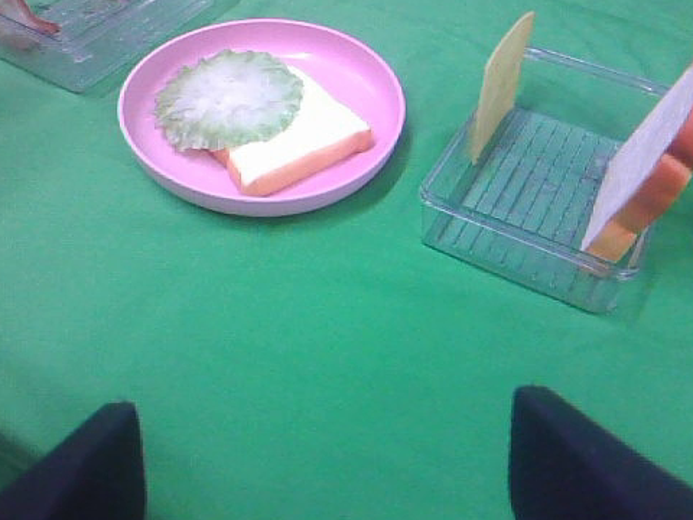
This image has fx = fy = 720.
In this image, the depth of the spot at x=341, y=127 is roughly 514 millimetres.
The spot at x=267, y=395 sits 395 millimetres from the camera.
The spot at x=314, y=435 lies at roughly 381 millimetres from the camera.
From where the picture was taken, the spot at x=199, y=195 is about 458 millimetres away.
